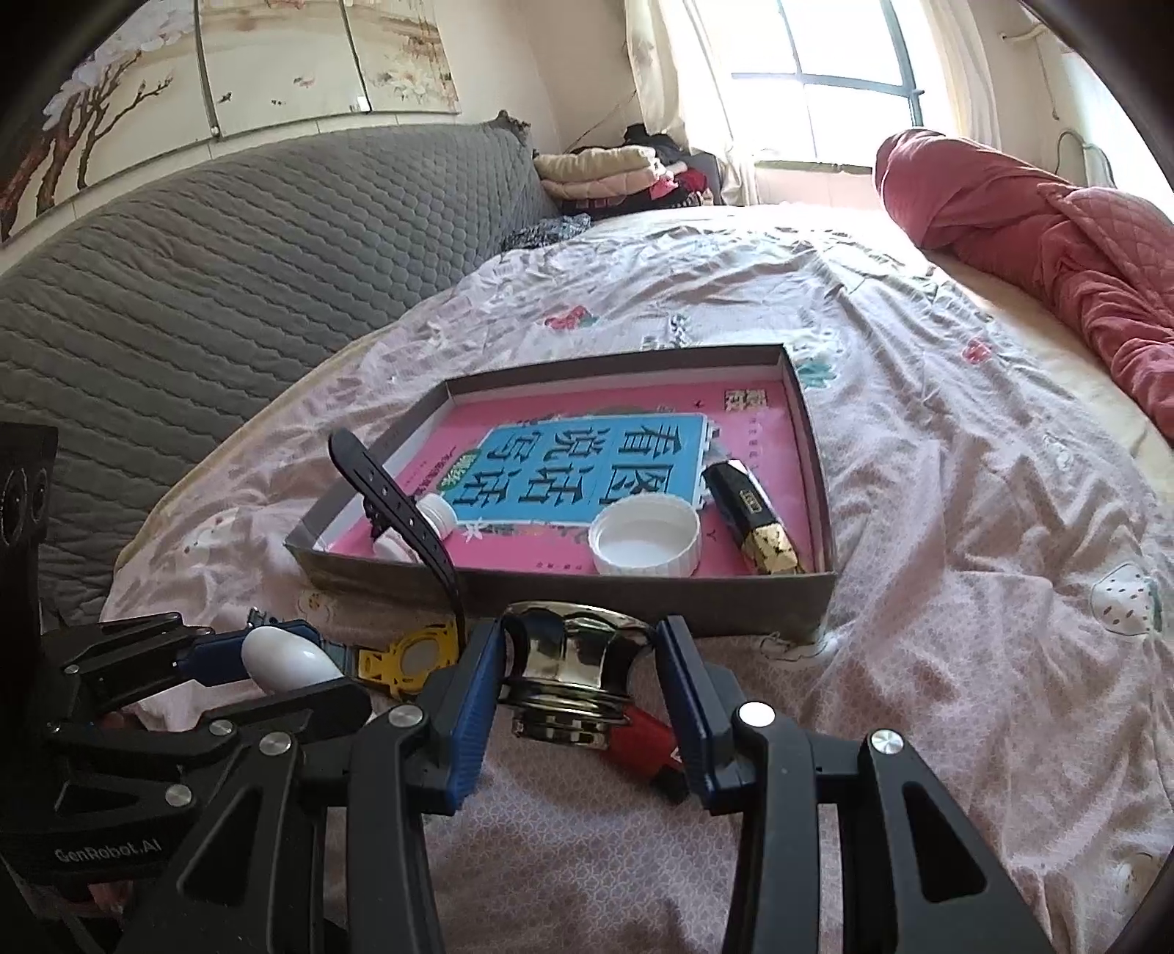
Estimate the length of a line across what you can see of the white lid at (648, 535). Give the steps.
Physical span ≈ 5.0 cm
Endpoints: (588, 535), (700, 535)
Span in the image = 700 - 588 = 112 px
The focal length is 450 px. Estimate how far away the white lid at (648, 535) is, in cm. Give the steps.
Distance from the camera = focal length × physical span / span in the image = 450 × 5.0 / 112 = 20.1 cm
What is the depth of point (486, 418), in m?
0.37
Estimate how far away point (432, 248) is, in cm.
101.2
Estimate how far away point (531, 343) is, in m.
0.51
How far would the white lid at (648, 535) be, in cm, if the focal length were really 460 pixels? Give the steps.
Distance from the camera = focal length × physical span / span in the image = 460 × 5.0 / 112 = 20.5 cm
